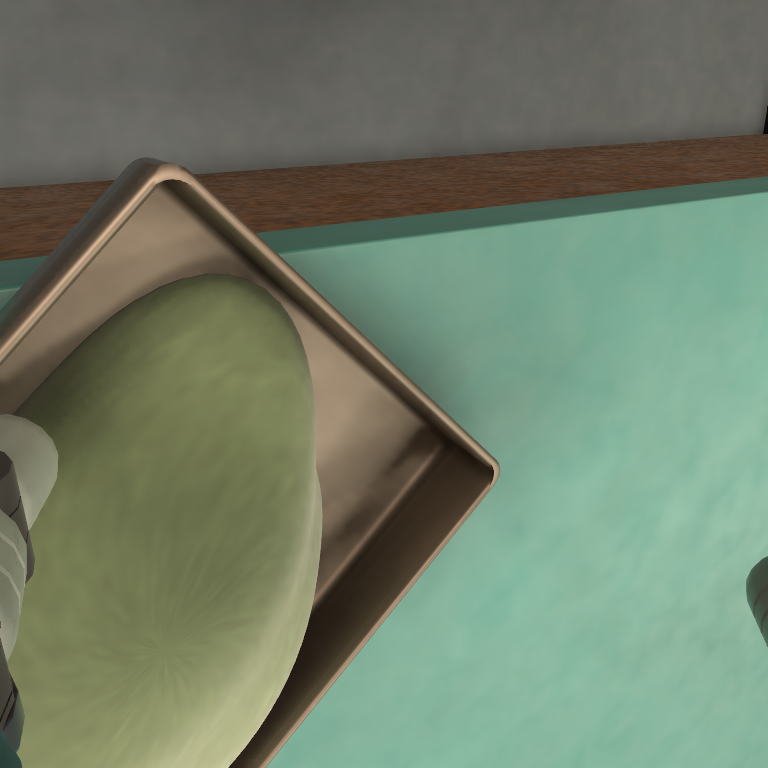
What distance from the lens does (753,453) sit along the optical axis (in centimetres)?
54.6

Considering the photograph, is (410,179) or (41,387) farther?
(410,179)

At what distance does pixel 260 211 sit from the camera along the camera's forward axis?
2.268 ft

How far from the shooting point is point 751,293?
480 mm

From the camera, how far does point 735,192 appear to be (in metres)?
0.454

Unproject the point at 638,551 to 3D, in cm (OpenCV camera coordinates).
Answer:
(19.0, 12.5, 51.6)

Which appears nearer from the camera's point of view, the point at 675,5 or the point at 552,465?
the point at 552,465

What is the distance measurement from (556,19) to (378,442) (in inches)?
49.93

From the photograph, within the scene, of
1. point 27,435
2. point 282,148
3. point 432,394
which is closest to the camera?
point 27,435

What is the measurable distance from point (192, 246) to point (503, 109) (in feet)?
3.955

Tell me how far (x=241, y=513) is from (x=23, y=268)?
0.464ft

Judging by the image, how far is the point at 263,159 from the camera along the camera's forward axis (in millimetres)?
1165

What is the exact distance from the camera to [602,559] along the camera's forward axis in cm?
49.8

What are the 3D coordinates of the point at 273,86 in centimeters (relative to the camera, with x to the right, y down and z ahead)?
(-18.2, -48.9, 113.5)

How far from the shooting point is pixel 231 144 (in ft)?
3.718

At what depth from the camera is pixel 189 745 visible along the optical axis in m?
0.303

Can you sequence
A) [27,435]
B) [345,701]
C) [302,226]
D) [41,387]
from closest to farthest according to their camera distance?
[27,435] → [41,387] → [345,701] → [302,226]

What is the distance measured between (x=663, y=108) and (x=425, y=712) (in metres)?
1.485

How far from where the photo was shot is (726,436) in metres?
0.521

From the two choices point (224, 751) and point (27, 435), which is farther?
point (224, 751)

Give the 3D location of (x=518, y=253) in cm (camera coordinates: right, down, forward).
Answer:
(7.3, -7.1, 37.4)

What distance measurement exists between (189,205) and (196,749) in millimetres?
238

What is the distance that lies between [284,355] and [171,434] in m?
0.056
